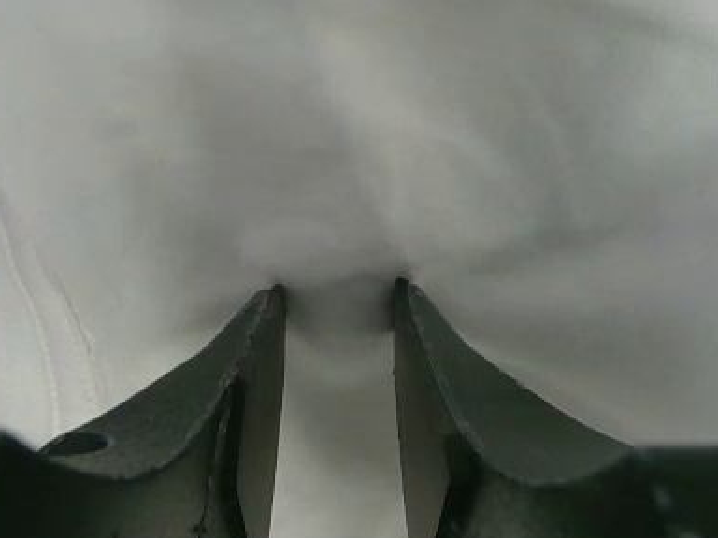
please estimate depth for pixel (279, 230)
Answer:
5.6in
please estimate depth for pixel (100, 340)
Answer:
6.2in
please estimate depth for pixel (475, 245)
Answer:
5.6in
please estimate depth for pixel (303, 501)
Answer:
7.0in
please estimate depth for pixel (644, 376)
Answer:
6.2in
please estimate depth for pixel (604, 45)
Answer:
4.9in
